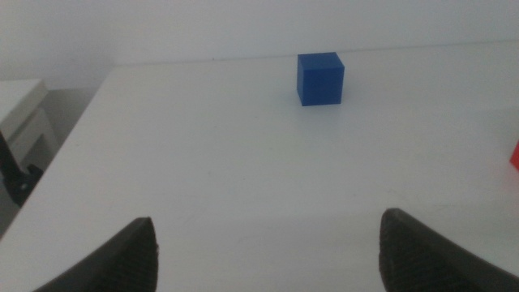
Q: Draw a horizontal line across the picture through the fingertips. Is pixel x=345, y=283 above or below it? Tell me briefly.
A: In the picture, pixel x=345, y=283 is below the fingertips.
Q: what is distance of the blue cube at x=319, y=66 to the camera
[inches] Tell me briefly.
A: Roughly 17.4 inches.
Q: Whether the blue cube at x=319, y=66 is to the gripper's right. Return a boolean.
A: True
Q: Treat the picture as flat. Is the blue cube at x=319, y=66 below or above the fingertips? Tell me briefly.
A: In the picture, the blue cube at x=319, y=66 is above the fingertips.
